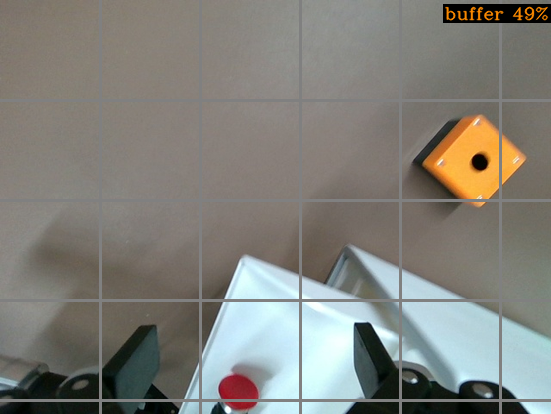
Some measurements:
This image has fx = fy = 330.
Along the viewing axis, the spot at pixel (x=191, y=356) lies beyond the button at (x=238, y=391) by 6.3 inches.
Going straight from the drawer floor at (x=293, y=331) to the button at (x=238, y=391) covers 3.3 inches.
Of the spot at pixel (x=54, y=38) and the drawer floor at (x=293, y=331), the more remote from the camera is the spot at pixel (x=54, y=38).
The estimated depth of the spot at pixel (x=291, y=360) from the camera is 12.7 inches.
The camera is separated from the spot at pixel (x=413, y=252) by 18.0 inches.
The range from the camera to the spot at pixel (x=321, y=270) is 18.2 inches.
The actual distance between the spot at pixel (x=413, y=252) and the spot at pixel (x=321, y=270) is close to 5.1 inches.
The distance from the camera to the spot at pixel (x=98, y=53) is 16.0 inches.
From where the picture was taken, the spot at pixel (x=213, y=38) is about 15.9 inches away.
